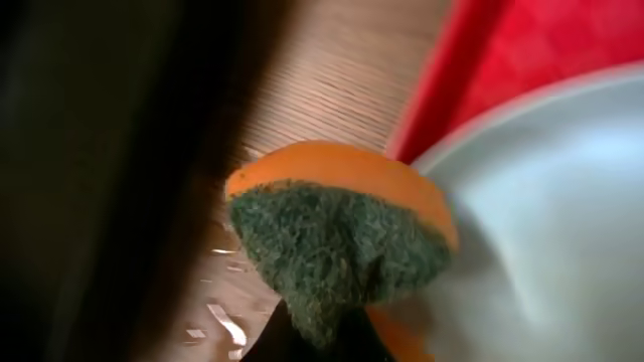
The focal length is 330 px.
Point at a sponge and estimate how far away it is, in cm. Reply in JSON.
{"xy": [340, 219], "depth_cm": 6.8}
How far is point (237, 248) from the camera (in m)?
0.15
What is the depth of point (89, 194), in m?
0.18
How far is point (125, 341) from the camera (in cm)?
16.4
